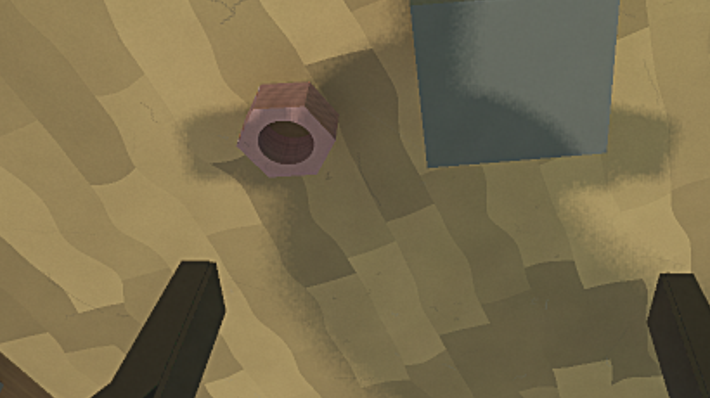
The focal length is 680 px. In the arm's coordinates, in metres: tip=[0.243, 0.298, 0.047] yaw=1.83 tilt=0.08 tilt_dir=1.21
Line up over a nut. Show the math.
Nut: at (283, 147)
Where the gripper would land: (429, 131)
Error right in the picture ≈ -0.043 m
Error up in the picture ≈ -0.035 m
Picture right, in the arm's axes = (cos(yaw), sin(yaw)) = (cos(1.83), sin(1.83)) = (-0.256, 0.967)
Picture up, in the arm's axes = (-sin(yaw), cos(yaw)) = (-0.967, -0.256)
Move = error right × picture right + error up × picture up = -0.043 × (-0.256, 0.967) + (-0.035) × (-0.967, -0.256) = (0.045, -0.033) m
New position = tip + move = (0.243, 0.298) + (0.045, -0.033) = (0.288, 0.265) m
Distance to move = √(0.045² + (-0.033)²) = 0.056 m
Lined up before the move (within 0.02 m)? 0.056 ≥ 0.02, so no
